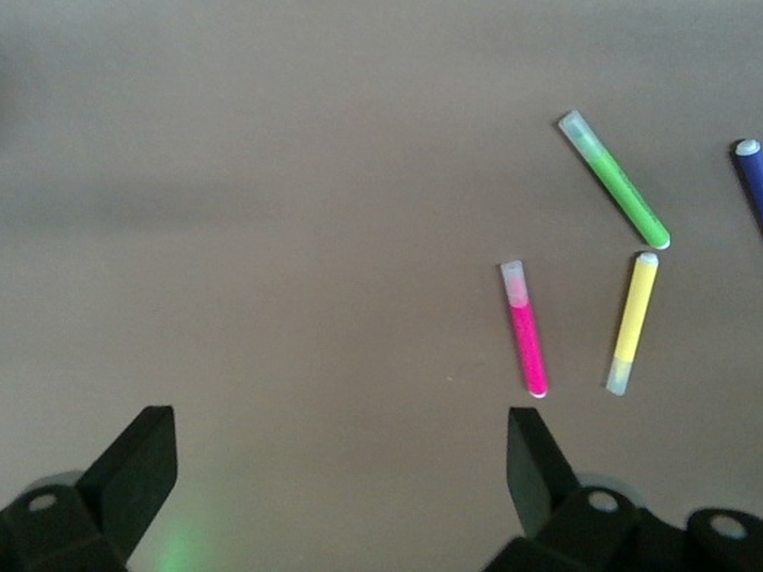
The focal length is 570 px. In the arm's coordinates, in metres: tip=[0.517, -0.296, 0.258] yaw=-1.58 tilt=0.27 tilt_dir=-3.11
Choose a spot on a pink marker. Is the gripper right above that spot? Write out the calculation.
Pink marker: pixel (513, 272)
Spot straight below the gripper: (357, 188)
Offset right in the image ~ 0.119 m
Offset up in the image ~ -0.071 m
Image right, in the arm's axes = (cos(yaw), sin(yaw)) = (cos(-1.58), sin(-1.58)) = (-0.009, -1.000)
Image up, in the arm's axes = (-sin(yaw), cos(yaw)) = (1.000, -0.009)
Move = offset right * image right + offset up * image up = 0.119 * (-0.009, -1.000) + (-0.071) * (1.000, -0.009) = (-0.072, -0.118) m
Target = tip + move = (0.517, -0.296) + (-0.072, -0.118) = (0.445, -0.414) m
Length of the move = sqrt((-0.072)**2 + (-0.118)**2) = 0.138 m
Lined up (within 0.02 m)? 0.138 >= 0.02, so no
